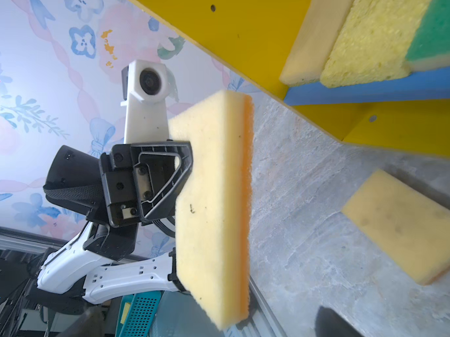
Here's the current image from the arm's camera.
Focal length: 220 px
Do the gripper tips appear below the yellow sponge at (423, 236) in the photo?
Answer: yes
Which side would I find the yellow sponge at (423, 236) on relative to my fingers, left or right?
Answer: right
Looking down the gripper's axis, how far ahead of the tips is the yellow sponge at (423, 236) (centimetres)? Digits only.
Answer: 12
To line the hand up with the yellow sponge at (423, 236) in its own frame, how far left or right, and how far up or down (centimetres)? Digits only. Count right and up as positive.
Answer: (22, -5)
